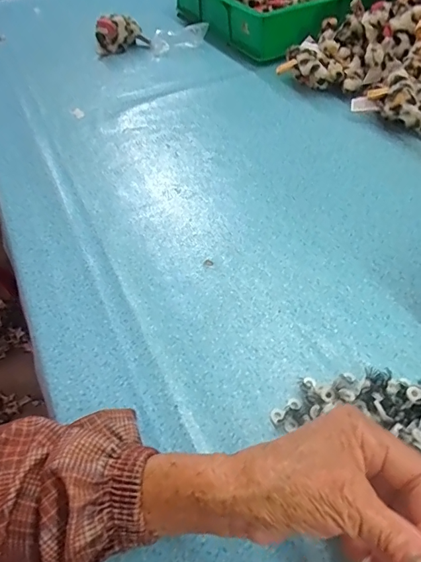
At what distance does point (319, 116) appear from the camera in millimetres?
630

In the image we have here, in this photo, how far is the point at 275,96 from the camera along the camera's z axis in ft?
2.225

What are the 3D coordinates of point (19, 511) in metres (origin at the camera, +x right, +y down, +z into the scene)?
(-0.114, 0.137, 0.249)

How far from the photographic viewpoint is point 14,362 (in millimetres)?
1277

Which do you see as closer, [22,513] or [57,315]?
[22,513]

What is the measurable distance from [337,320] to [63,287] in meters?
0.272

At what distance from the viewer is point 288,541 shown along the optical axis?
0.275 m

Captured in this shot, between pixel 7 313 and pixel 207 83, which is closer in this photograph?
pixel 207 83

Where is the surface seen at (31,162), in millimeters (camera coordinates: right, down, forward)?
(-257, -170, 597)

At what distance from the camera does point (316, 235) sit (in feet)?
1.510

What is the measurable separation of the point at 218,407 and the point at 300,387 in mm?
69

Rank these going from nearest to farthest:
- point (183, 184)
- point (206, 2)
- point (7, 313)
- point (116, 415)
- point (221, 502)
1. point (221, 502)
2. point (116, 415)
3. point (183, 184)
4. point (206, 2)
5. point (7, 313)

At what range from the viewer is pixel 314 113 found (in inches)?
25.05

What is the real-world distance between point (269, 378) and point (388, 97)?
42.7 centimetres

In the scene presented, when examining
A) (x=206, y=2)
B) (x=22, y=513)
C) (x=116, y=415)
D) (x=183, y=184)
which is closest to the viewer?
(x=22, y=513)

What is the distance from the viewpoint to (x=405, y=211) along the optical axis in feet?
1.561

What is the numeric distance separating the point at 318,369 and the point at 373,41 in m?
0.533

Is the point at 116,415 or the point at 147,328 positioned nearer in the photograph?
the point at 116,415

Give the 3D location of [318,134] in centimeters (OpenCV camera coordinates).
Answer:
(15.5, -21.0, 59.6)

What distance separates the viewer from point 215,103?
0.672 metres

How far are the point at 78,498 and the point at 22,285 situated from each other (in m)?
0.267

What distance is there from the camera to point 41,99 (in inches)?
28.15

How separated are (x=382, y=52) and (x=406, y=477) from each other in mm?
618
